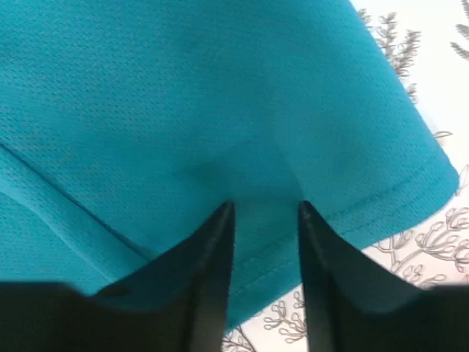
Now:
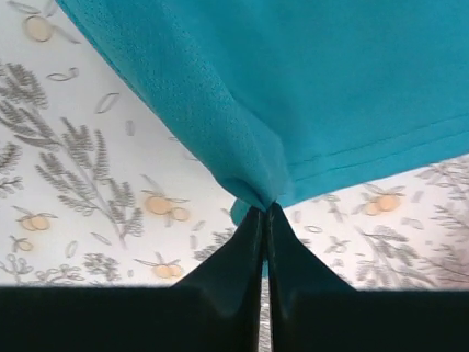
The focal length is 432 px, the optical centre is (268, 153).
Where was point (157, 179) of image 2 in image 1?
out of view
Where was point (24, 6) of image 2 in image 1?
out of view
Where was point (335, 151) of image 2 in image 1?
out of view
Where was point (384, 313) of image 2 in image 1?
on the gripper
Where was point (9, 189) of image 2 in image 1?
out of view
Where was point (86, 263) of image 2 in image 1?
out of view
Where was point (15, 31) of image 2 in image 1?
out of view
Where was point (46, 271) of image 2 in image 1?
out of view
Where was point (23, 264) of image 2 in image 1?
out of view
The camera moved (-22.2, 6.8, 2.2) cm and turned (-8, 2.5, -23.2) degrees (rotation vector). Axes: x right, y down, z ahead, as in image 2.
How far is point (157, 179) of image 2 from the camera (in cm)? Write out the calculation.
Match in image 1: out of view, so can't triangulate
Estimated depth ≈ 19.1 cm
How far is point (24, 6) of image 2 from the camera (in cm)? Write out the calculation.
Match in image 1: out of view, so can't triangulate
Estimated depth ≈ 14.6 cm
